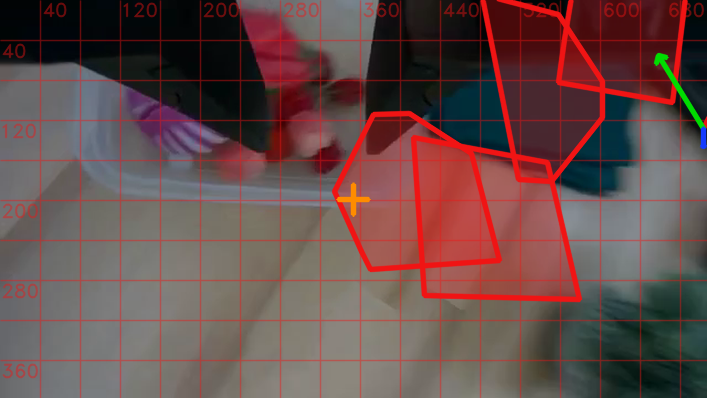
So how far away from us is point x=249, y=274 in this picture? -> 8.8 inches
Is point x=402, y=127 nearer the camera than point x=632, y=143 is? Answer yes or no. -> Yes
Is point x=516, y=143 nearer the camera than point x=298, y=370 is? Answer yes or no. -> No
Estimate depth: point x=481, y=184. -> 11.4 inches
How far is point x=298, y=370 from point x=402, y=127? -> 7.8 inches
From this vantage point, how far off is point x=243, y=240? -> 8.8 inches
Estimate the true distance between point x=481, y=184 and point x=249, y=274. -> 7.5 inches
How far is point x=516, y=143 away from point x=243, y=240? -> 8.7 inches
